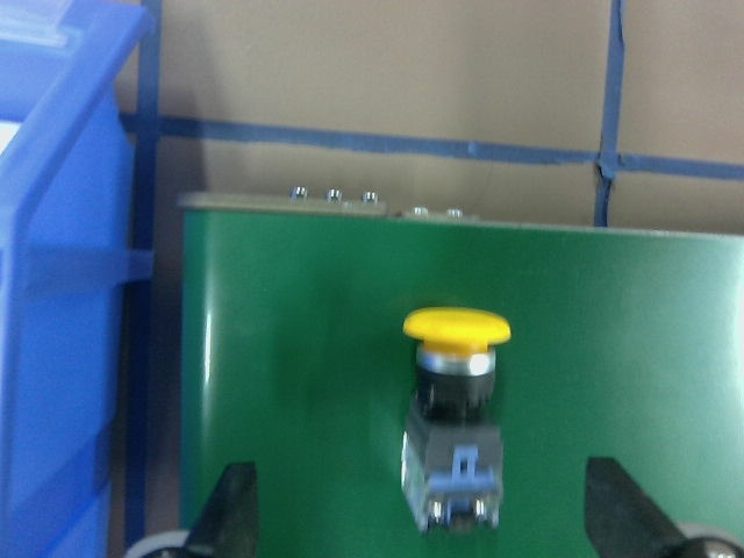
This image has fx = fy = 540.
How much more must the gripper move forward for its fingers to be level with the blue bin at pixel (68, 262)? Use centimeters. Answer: 1.6cm
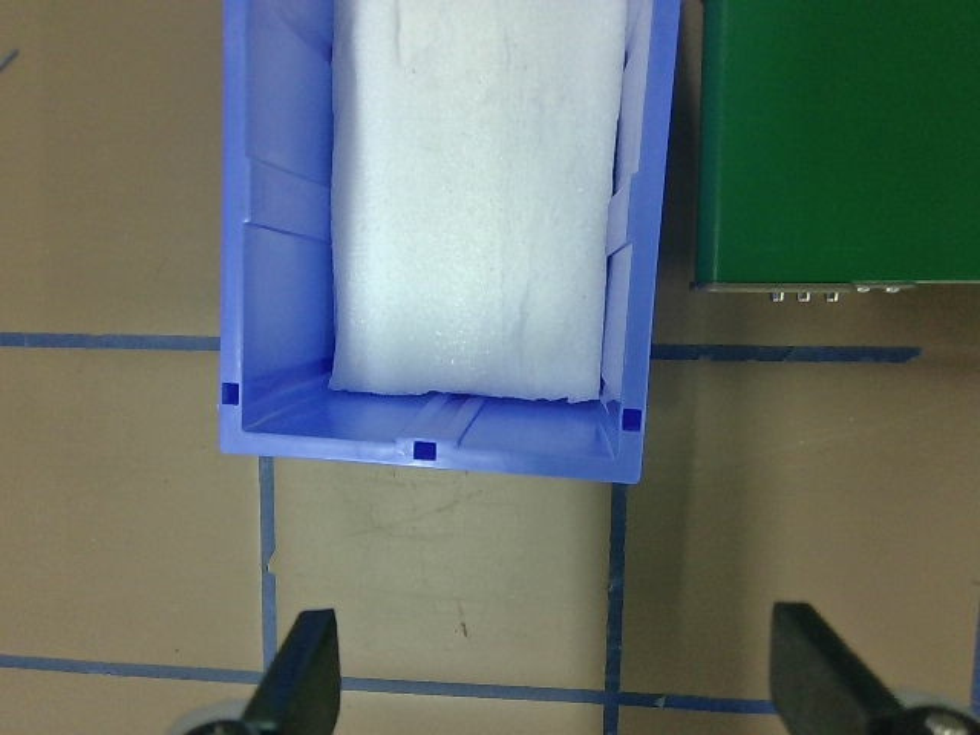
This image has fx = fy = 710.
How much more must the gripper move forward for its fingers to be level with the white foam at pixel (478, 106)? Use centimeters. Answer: 27.9cm
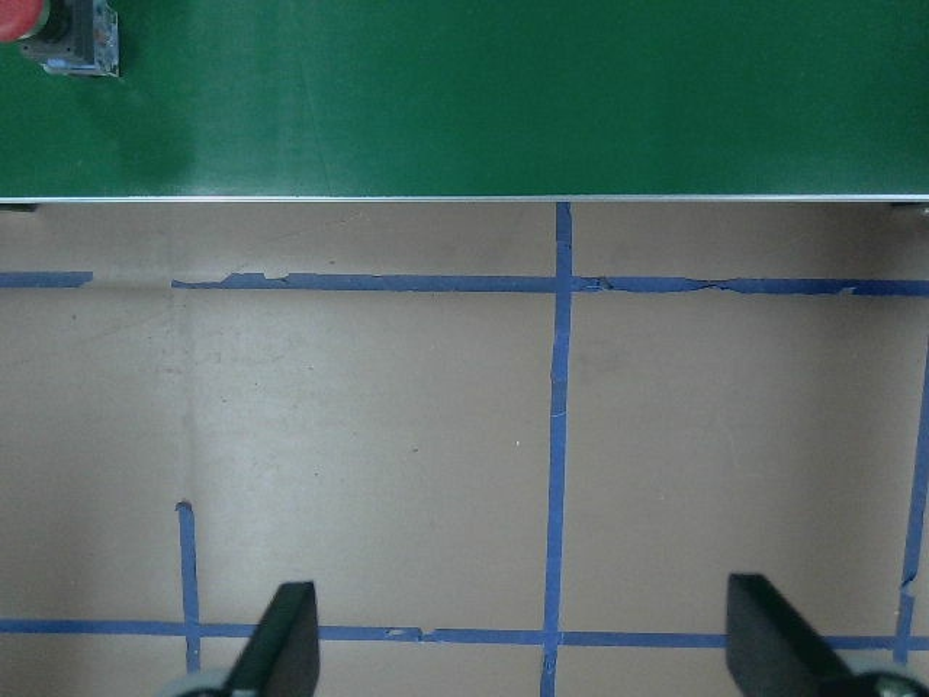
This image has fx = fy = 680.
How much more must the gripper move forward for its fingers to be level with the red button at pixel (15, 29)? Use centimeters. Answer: 14.3cm
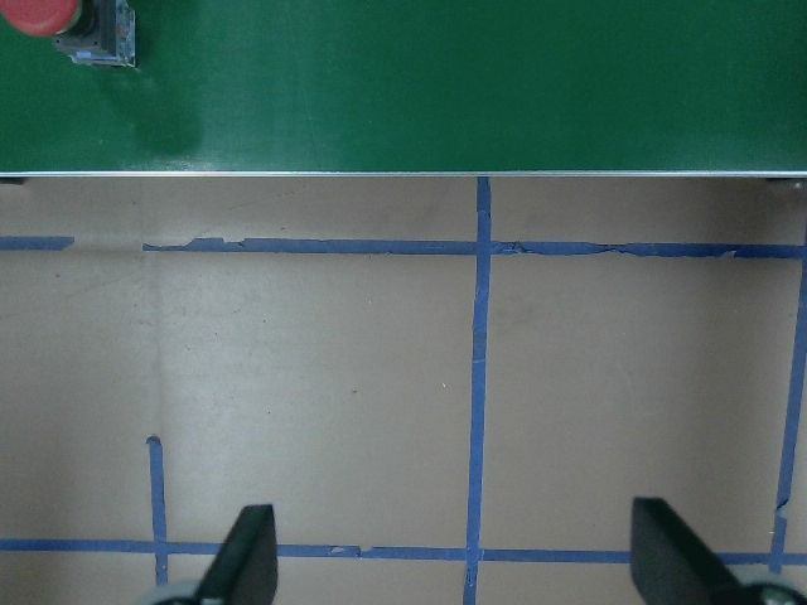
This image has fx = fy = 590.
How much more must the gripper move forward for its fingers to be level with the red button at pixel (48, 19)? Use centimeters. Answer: 13.9cm
